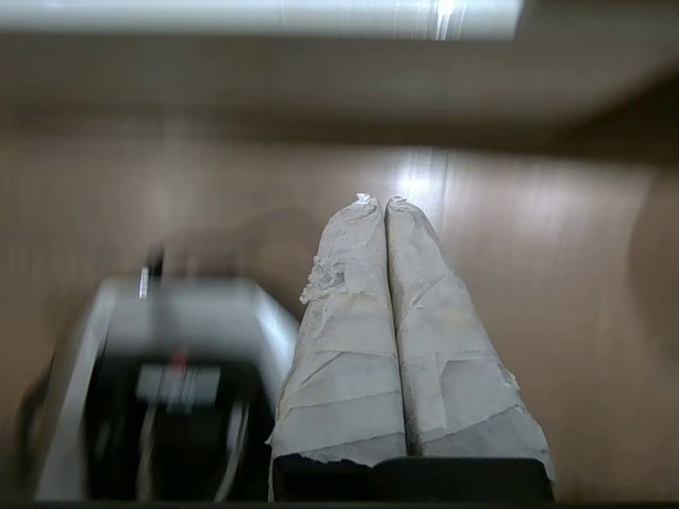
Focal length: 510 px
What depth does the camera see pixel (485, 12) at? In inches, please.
14.5 inches

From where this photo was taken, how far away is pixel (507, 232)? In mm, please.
961 millimeters

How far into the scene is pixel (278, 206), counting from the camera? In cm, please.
101.7 centimeters

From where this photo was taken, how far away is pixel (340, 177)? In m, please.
0.999 meters

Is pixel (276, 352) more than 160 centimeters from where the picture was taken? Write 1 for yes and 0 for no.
0

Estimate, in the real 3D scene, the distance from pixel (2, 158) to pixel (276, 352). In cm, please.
79.0 centimeters

